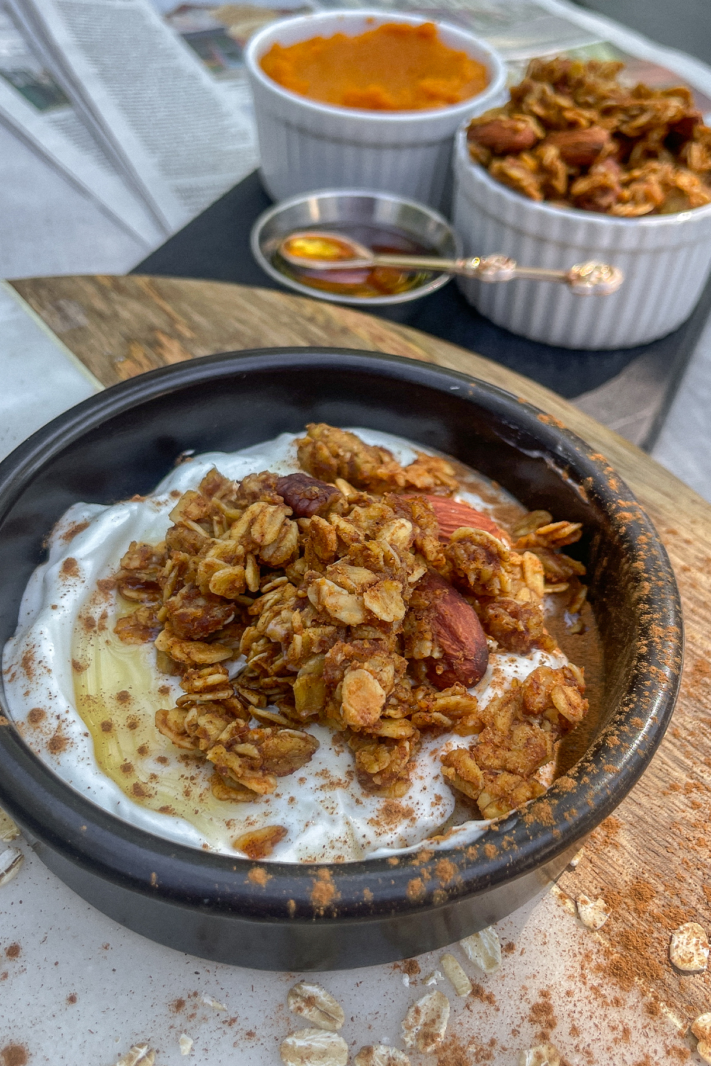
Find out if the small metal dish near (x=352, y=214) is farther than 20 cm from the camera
Yes
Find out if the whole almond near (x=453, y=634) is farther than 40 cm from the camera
No
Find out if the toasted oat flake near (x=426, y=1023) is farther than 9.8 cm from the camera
Yes
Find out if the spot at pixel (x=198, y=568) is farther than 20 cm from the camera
Yes
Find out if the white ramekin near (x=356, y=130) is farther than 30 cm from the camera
Yes
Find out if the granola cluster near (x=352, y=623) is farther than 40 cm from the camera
No
